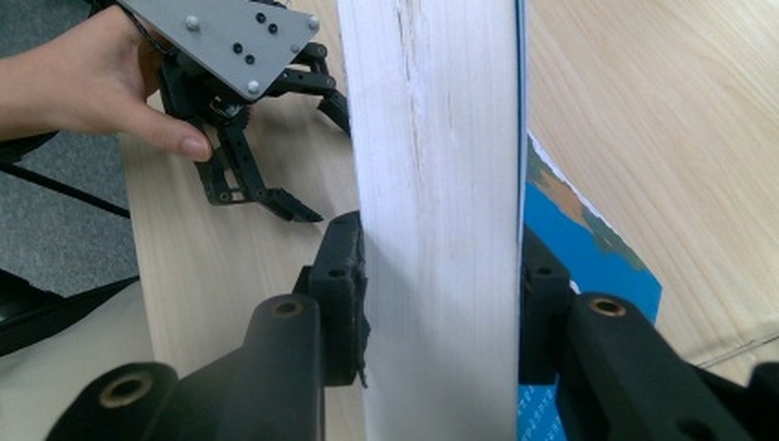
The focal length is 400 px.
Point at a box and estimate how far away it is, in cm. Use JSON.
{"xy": [436, 221], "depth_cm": 8.4}
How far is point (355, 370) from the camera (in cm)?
7.9
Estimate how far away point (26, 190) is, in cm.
102.7
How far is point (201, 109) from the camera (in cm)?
23.3
